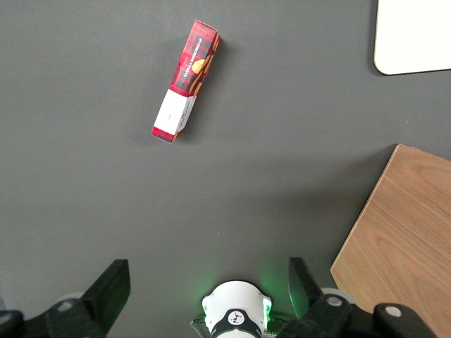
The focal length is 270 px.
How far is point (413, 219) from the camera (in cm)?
47.9
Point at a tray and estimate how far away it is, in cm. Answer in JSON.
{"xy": [411, 36], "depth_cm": 52.0}
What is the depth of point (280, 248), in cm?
68.5
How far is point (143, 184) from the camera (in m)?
0.643
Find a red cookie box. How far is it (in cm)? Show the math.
Pixel: (187, 79)
Endpoints: (164, 140), (209, 26)
Size in pixels = sqrt((209 - 164)^2 + (140 - 26)^2) = 123 px
Actual size: about 20.8 cm
Distance from the camera = focal length * actual size / size in pixels = 270 * 20.8 / 123 = 45.7 cm
